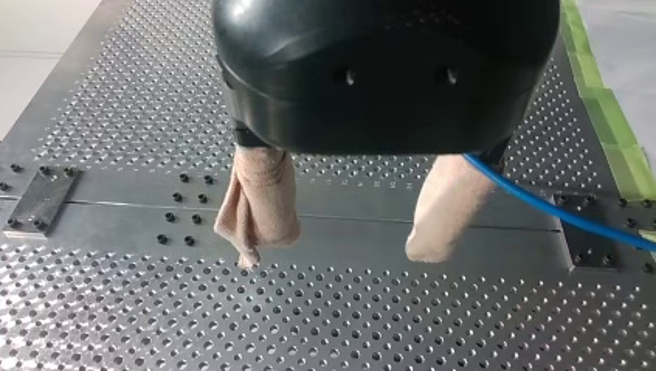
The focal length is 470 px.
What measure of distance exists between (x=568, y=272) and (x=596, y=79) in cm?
36.1

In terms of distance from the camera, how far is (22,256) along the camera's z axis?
511mm

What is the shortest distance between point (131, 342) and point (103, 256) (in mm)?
110

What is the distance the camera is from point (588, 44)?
0.771 metres

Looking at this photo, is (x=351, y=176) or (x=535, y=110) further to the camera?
(x=535, y=110)

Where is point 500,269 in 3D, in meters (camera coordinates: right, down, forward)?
(0.184, 0.090, 0.500)

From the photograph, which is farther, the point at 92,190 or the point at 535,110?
the point at 535,110

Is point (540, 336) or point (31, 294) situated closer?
point (540, 336)

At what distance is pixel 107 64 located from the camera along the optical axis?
0.732 meters

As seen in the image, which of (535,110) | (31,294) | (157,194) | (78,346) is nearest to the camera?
(78,346)

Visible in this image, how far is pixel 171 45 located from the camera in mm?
763

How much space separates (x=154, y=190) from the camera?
571mm

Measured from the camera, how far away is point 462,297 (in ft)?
1.570

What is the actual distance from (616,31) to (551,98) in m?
0.245

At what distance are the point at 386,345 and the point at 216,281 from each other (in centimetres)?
18.6

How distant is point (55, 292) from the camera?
0.484 meters

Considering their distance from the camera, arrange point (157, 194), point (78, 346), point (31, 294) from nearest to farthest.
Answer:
point (78, 346), point (31, 294), point (157, 194)

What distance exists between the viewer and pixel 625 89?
0.699 metres

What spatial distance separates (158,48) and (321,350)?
1.818 ft

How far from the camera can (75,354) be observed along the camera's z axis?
442 millimetres

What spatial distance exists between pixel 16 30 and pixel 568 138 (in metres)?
1.943

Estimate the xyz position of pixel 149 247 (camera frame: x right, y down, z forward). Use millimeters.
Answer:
(-195, 68, 518)

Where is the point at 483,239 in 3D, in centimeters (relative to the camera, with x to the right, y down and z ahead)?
(17.4, 6.1, 52.5)
